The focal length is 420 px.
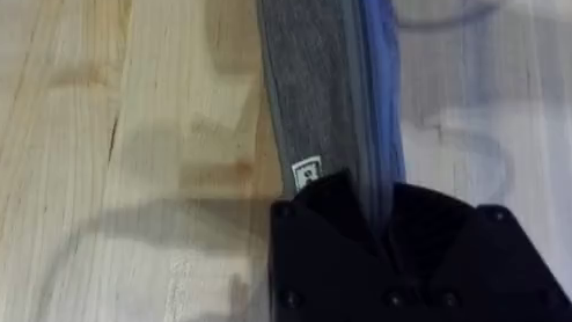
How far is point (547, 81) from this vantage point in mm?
300

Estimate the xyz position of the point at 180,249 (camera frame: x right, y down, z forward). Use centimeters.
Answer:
(-6.4, 5.3, 25.1)

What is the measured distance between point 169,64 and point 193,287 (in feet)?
0.48

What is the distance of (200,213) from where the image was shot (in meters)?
0.26

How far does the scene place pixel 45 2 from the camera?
282mm

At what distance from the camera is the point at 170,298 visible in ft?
0.80

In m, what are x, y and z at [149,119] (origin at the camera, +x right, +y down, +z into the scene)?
(-0.088, -0.027, 0.269)

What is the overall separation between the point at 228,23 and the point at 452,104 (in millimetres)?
161

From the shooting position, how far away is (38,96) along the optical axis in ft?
0.87

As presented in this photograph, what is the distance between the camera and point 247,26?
29.1 cm

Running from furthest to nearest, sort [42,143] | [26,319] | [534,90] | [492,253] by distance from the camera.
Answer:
[534,90] > [42,143] > [26,319] > [492,253]

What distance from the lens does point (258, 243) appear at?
10.10 inches

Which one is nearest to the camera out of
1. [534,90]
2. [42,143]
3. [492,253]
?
[492,253]

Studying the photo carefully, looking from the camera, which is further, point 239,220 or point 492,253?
point 239,220

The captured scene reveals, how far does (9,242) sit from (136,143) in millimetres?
94

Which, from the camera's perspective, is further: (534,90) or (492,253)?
(534,90)

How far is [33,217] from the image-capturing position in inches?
9.77

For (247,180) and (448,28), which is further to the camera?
(448,28)

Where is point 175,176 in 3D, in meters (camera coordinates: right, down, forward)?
(-0.070, 0.010, 0.262)

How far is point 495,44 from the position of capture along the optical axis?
0.30m

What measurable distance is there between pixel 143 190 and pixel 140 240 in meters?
0.03

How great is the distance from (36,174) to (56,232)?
3.9 cm

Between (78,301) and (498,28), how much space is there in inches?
13.00
